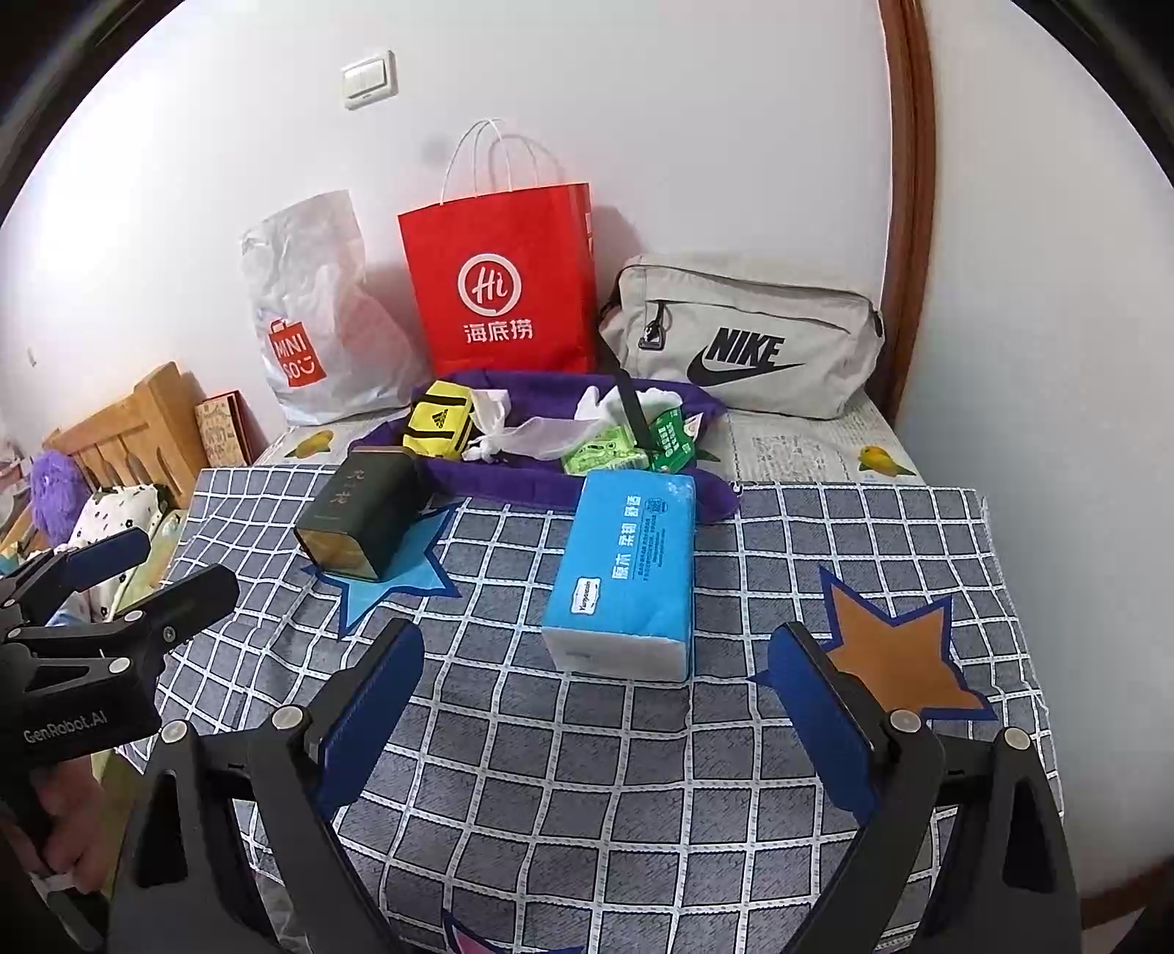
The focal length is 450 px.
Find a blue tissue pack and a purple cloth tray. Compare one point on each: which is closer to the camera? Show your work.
Blue tissue pack: pixel (630, 577), depth ≈ 28.0 cm
Purple cloth tray: pixel (513, 481), depth ≈ 41.1 cm
Comparison: 28.0 < 41.1
Closer to the camera: blue tissue pack
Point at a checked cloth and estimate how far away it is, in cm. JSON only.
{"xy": [587, 770], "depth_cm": 23.9}
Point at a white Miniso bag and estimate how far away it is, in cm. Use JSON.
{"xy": [316, 315], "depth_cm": 45.8}
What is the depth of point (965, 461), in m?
0.48
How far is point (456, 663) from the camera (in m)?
0.30
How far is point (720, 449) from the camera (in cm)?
48.0
